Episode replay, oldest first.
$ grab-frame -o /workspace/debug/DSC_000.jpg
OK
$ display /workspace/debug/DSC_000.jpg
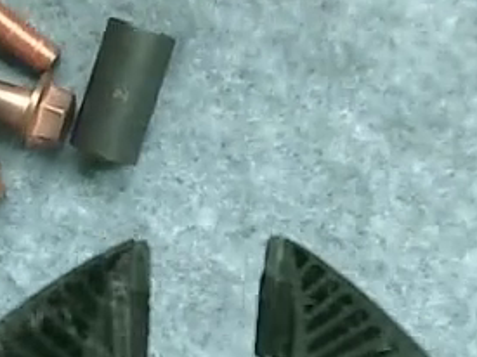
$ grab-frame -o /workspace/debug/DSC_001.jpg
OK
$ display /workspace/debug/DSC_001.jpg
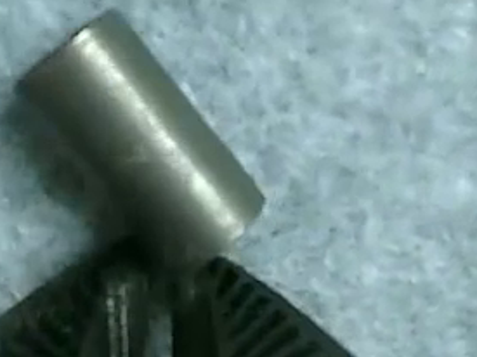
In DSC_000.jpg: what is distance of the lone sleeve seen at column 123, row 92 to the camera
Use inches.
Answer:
7.4 inches
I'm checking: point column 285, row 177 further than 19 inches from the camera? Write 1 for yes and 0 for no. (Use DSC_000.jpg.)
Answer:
0
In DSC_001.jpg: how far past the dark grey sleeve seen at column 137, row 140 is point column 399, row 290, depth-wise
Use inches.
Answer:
0.8 inches
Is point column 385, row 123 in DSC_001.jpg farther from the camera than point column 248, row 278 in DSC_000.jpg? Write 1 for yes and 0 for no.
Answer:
0
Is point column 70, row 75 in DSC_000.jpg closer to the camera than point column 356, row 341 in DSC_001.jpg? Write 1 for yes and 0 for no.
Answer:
0
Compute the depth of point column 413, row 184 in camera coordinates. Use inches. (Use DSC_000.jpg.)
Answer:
8.0 inches
